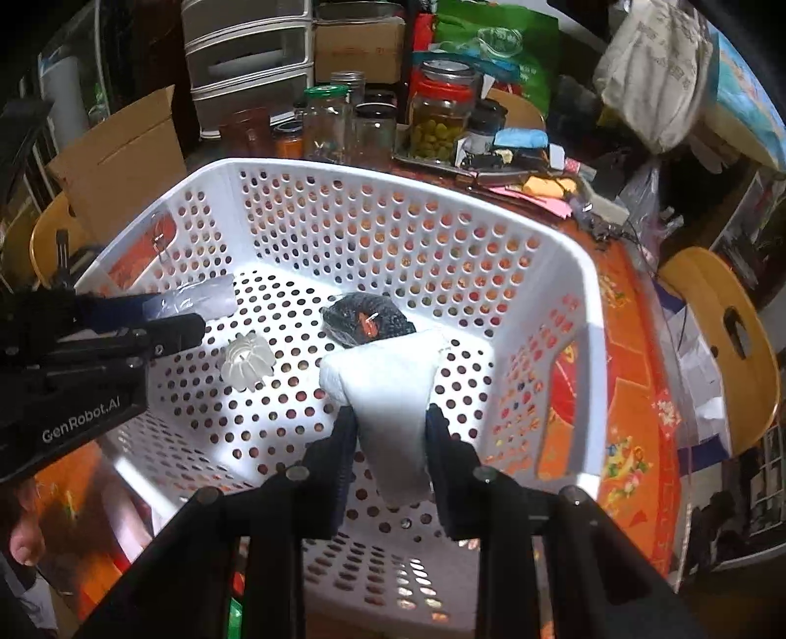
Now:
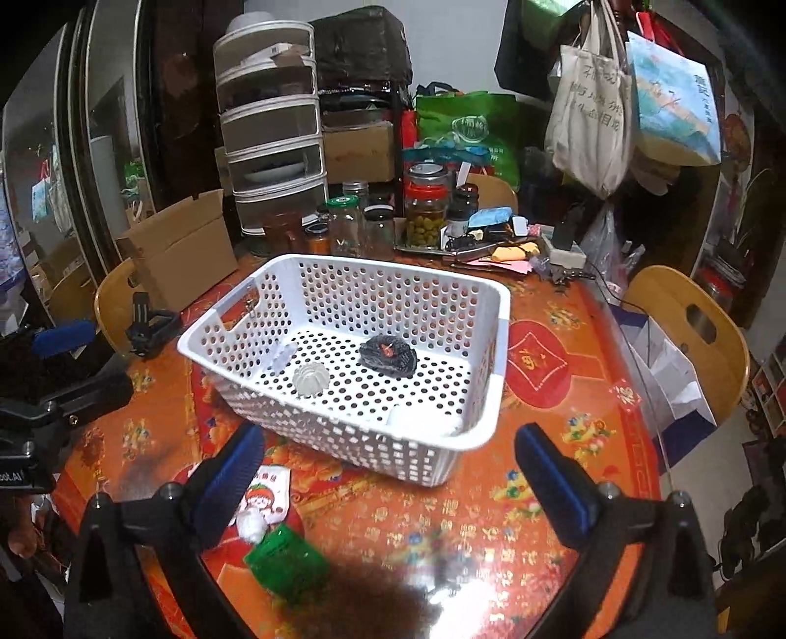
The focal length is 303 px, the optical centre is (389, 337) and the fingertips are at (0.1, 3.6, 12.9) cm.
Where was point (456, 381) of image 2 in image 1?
[472, 379]
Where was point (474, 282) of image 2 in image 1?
[532, 231]
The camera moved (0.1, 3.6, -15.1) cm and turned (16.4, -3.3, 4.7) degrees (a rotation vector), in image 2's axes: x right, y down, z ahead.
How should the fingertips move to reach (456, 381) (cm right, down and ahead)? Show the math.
In image 1: (472, 379)
Lens distortion: small
Without the rotation = (472, 379) rotated by (-16.4, 3.3, -4.7) degrees = (506, 467)
Disparity in y = 467 - 381 = 86 px
Pixels from centre = 467 - 337 = 130 px
Depth = (focal length * move down - pixels from centre * move ahead) / disparity = (303 * 3.6 - 130 * (-15.1)) / 86 = (1090.8 - (-1963)) / 86 = 3053.8 / 86 = 35.5 cm
Right of the camera ≈ 8.1 cm
Down from the camera ≈ 5.4 cm
From the fingertips = (right, down, depth) - fingertips = (8.1, 5.4, 35.5) - (0.1, 3.6, 12.9) = (8.0, 1.8, 22.6) cm
Is that point where the fingertips would close? no
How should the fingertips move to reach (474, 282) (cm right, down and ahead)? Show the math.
In image 1: (532, 231)
Lens distortion: too large to triangulate
Estimated depth ≈ 32.3 cm
Right of the camera ≈ 9.4 cm
Down from the camera ≈ -6.0 cm
From the fingertips = (right, down, depth) - fingertips = (9.4, -6.0, 32.3) - (0.1, 3.6, 12.9) = (9.3, -9.6, 19.4) cm
Is that point where the fingertips would close? no
